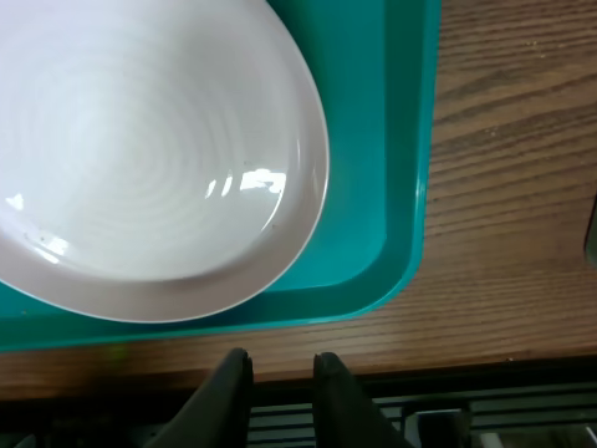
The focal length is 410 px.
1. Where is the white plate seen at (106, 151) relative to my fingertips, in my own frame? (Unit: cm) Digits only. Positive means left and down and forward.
(7.9, -2.2, 10.7)
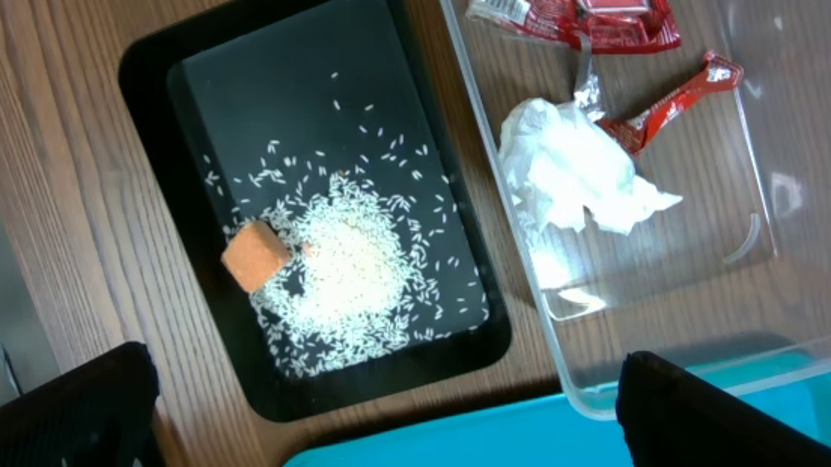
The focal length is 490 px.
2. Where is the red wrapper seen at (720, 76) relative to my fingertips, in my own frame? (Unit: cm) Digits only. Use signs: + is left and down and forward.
(-20.3, -0.8, 22.9)
